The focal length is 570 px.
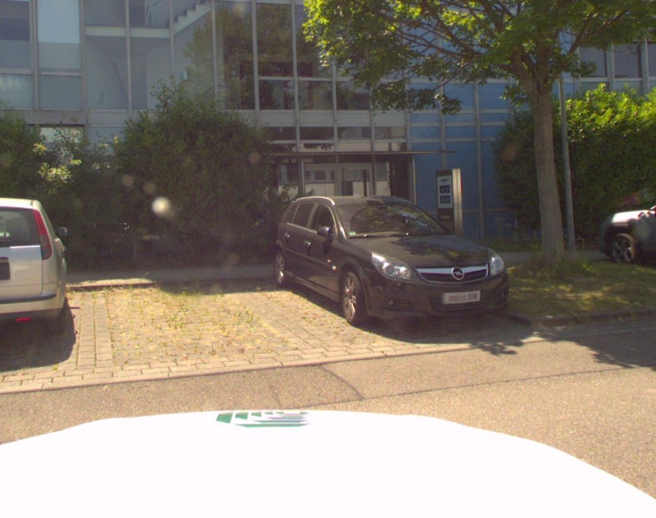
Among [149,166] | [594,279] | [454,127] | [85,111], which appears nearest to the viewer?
[594,279]

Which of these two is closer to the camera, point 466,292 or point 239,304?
point 466,292

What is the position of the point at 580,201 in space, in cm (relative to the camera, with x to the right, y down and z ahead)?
(604, -146, 1485)

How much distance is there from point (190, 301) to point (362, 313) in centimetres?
271

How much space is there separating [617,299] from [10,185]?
997 centimetres

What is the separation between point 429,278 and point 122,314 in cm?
389

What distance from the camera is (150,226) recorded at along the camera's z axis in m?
11.4

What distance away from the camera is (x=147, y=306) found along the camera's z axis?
7.72 m

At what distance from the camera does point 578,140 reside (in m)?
14.5

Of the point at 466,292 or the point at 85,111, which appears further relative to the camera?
the point at 85,111

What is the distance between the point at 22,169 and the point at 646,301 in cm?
1013

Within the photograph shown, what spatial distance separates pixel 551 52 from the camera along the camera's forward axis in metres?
9.71

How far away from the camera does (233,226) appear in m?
12.3

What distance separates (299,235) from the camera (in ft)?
28.0

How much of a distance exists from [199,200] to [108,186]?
1.84 metres

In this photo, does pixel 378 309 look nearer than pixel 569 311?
Yes

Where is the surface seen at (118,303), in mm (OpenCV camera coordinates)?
(-3042, 632, 7934)

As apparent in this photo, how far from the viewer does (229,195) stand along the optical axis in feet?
38.7

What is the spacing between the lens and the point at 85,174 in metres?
10.4

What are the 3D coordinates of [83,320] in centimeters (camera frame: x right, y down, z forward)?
(-304, 75, 675)

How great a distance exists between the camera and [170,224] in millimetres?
11590

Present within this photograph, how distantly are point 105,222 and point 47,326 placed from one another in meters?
4.83

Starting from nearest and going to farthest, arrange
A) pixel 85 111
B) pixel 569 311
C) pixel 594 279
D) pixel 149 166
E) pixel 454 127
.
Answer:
pixel 569 311
pixel 594 279
pixel 149 166
pixel 85 111
pixel 454 127
